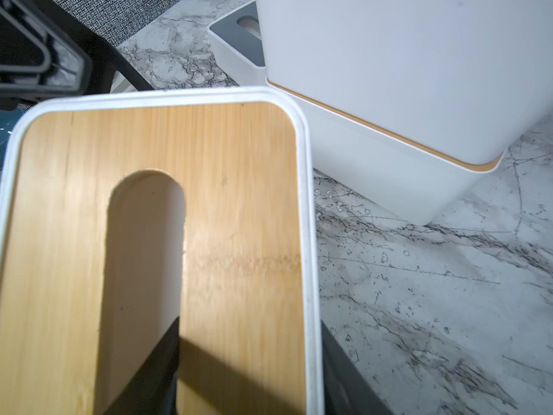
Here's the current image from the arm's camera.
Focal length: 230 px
Estimate the camera's range to the spot at (x=70, y=240). I need it in cm. Reply in plain English.
From the viewpoint of this photo, the spot at (x=70, y=240) is 7.7 centimeters away.
Please tell me the depth of the spot at (x=186, y=38) as seen from the camera. I need it in cm. Reply in plain English.
The z-distance from the camera to the spot at (x=186, y=38) is 51.8 centimeters.
Need depth of the spot at (x=261, y=101) from the camera. I need it in cm. Reply in plain English.
From where the picture was taken, the spot at (x=261, y=101) is about 8.7 centimeters away.
How much distance separates the camera from the spot at (x=191, y=106)? I need it in cm. Reply in plain English.
The range from the camera to the spot at (x=191, y=106) is 8.6 centimeters.
Say how far the spot at (x=186, y=38) is from the spot at (x=261, y=101). I need it in cm. Reply in plain English.
The distance separating the spot at (x=186, y=38) and the spot at (x=261, y=101) is roughly 58.4 centimeters.
Please report the distance between the lens and the spot at (x=74, y=159). I need it in cm. Reply in plain English.
The spot at (x=74, y=159) is at a depth of 8.0 centimeters.
